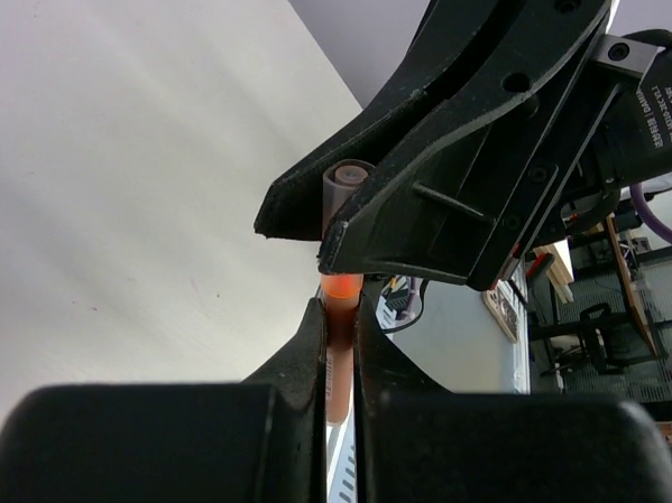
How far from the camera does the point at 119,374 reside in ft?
0.924

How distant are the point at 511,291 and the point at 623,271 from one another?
8.775ft

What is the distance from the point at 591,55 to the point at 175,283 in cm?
29.4

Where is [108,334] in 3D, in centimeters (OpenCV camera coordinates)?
(-14.6, 5.3, 28.4)

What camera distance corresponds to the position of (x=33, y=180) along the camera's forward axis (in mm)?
275

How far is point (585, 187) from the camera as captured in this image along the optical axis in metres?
0.221

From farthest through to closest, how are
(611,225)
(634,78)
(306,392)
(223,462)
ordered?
(611,225) > (634,78) > (306,392) > (223,462)

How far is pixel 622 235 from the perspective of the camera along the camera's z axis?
352.4 cm

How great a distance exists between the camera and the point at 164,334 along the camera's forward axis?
1.028ft

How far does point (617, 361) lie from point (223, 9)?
4.262m

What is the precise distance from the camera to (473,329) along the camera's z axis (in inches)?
29.18

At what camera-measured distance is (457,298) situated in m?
0.728

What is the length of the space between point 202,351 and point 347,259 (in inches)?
10.27

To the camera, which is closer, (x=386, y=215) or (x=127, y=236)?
(x=386, y=215)

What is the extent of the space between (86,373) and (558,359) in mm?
4623

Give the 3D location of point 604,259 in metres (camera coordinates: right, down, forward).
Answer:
(2.662, 0.077, 4.279)

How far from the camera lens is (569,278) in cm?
115.8

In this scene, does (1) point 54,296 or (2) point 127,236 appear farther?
(2) point 127,236

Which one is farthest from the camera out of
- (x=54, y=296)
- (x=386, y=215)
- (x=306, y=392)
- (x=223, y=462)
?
(x=54, y=296)

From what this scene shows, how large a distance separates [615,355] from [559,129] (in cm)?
439.8

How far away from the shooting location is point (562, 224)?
0.257 m

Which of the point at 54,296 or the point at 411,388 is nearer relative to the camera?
the point at 411,388

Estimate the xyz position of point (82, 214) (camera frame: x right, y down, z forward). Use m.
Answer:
(-0.168, -0.025, 0.293)
